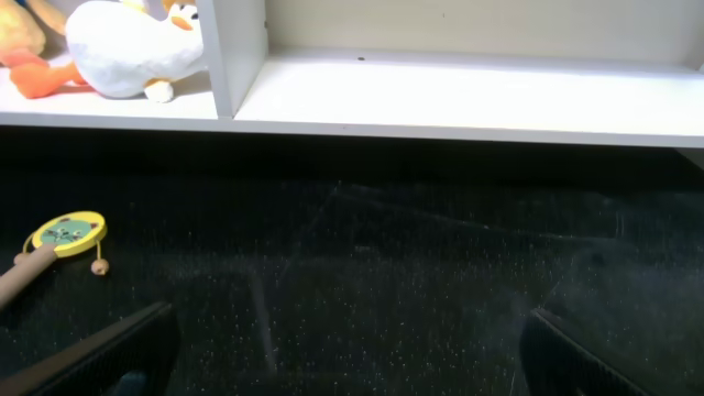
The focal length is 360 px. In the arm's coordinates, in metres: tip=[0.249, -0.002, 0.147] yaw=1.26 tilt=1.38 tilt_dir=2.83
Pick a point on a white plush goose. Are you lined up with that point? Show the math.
White plush goose: pixel (133, 50)
Where the gripper would land if lowered straight down: below the picture
Offset right in the picture: about -0.176 m
Offset up in the picture: about 0.232 m
Picture right, in the arm's axes = (cos(yaw), sin(yaw)) = (cos(1.26), sin(1.26)) = (0.306, 0.952)
Picture up, in the arm's axes = (-sin(yaw), cos(yaw)) = (-0.952, 0.306)
Move = offset right * picture right + offset up * picture up = -0.176 * (0.306, 0.952) + 0.232 * (-0.952, 0.306) = (-0.275, -0.097) m
New position = tip + move = (0.249, -0.002) + (-0.275, -0.097) = (-0.026, -0.099) m
Length of the move = sqrt((-0.275)^2 + (-0.097)^2) = 0.292 m
Lined up (within 0.02 m)? 0.292 >= 0.02, so no
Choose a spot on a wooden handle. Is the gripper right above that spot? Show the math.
Wooden handle: pixel (25, 271)
Where the gripper would land if lowered straight down: below the picture
Offset right in the picture: about -0.235 m
Offset up in the picture: about 0.106 m
Picture right, in the arm's axes = (cos(yaw), sin(yaw)) = (cos(1.26), sin(1.26)) = (0.306, 0.952)
Picture up, in the arm's axes = (-sin(yaw), cos(yaw)) = (-0.952, 0.306)
Move = offset right * picture right + offset up * picture up = -0.235 * (0.306, 0.952) + 0.106 * (-0.952, 0.306) = (-0.173, -0.191) m
New position = tip + move = (0.249, -0.002) + (-0.173, -0.191) = (0.076, -0.193) m
Length of the move = sqrt((-0.173)^2 + (-0.191)^2) = 0.258 m
Lined up (within 0.02 m)? 0.258 >= 0.02, so no
